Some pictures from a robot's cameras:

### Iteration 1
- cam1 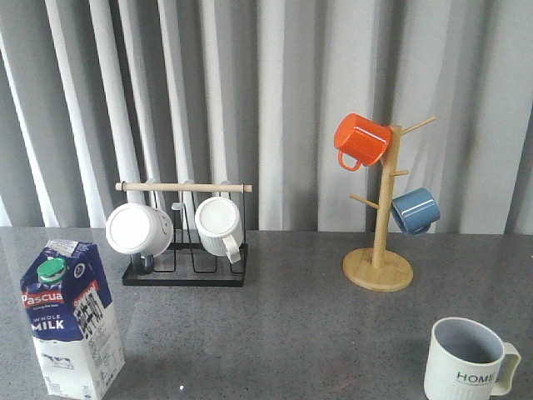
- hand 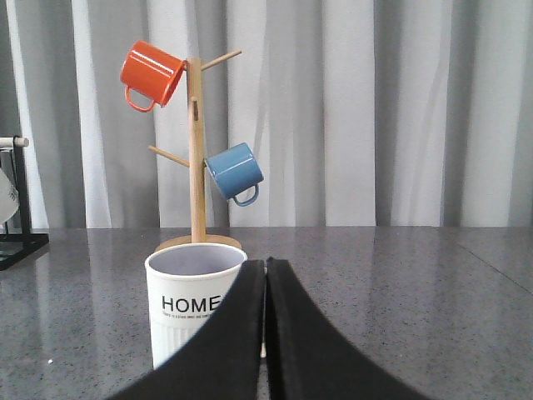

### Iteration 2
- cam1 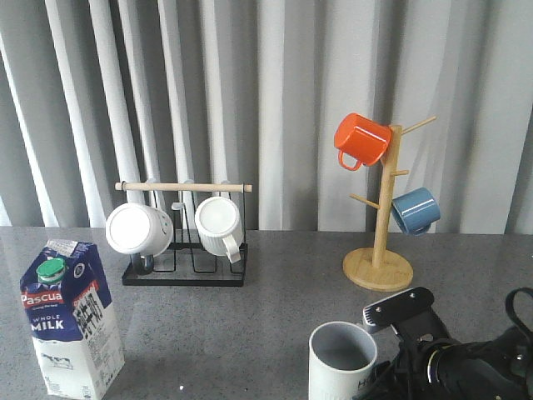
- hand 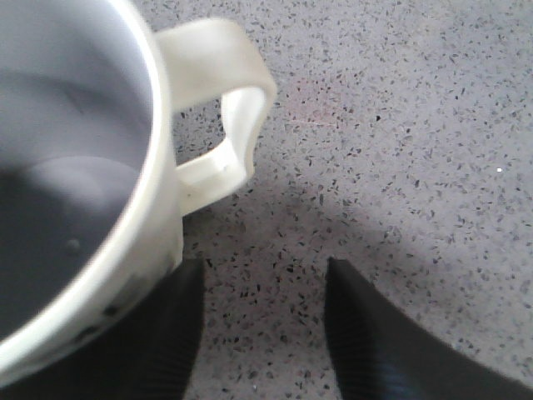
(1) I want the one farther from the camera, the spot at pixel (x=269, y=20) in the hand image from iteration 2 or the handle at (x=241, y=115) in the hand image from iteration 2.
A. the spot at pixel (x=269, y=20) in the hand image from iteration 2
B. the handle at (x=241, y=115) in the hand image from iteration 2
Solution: A
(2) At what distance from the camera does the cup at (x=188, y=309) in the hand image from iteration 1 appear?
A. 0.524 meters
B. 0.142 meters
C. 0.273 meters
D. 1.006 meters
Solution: C
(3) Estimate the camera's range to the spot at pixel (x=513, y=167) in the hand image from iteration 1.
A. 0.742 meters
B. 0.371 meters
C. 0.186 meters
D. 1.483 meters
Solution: A
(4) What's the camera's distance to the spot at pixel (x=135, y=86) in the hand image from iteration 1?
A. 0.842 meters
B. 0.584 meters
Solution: B
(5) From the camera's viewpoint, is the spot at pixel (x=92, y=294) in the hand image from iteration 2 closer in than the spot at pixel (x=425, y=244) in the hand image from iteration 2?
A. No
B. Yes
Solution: B
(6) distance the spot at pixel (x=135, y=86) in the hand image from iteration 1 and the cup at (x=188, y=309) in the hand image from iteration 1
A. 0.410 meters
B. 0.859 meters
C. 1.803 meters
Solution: A
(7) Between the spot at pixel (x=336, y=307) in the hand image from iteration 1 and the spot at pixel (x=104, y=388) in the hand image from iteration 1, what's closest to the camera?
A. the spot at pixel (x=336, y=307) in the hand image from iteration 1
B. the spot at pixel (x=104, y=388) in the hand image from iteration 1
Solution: B
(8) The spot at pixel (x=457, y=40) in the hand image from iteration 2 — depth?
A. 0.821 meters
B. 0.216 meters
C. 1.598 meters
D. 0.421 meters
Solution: B
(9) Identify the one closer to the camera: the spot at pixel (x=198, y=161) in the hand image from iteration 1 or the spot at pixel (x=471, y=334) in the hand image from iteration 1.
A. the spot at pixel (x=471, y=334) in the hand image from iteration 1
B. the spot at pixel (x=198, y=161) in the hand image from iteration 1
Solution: A
